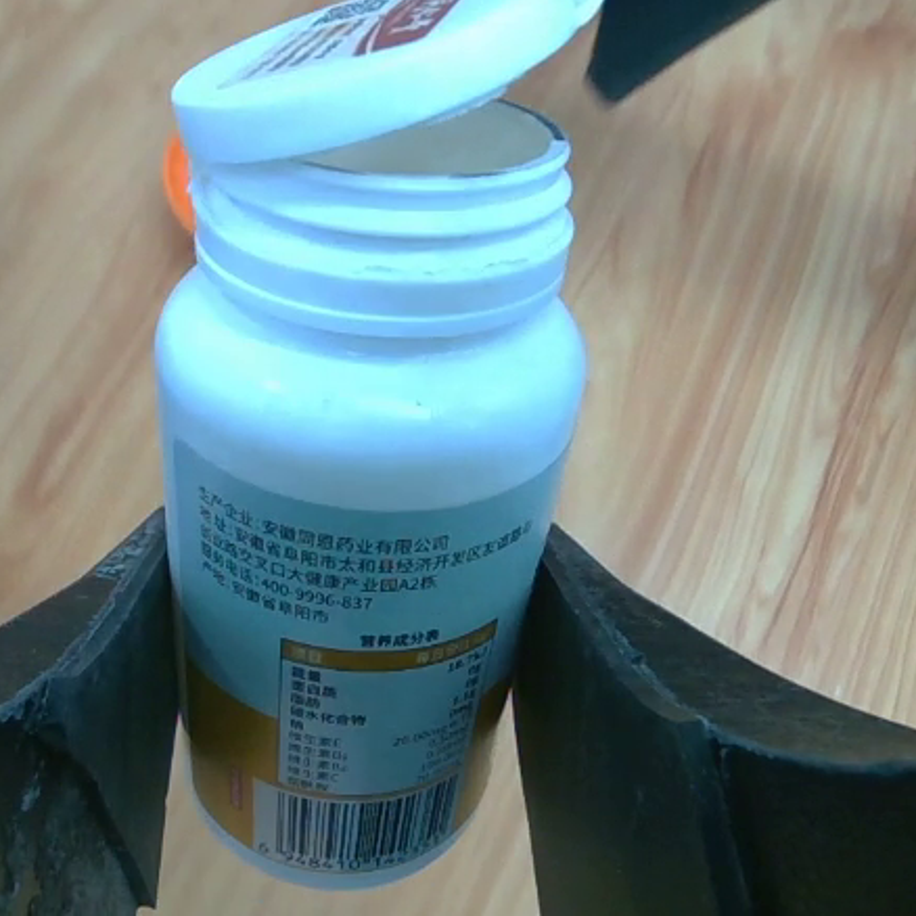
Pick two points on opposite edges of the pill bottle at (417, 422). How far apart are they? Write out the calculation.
Actual size ≈ 4.4 cm
Opposite edges: (158, 410), (572, 430)
Apparent size = √((572 - 158)² + (430 - 410)²) = 414 px
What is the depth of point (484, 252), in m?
0.082
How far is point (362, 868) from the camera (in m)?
0.122
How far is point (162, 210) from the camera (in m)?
0.438
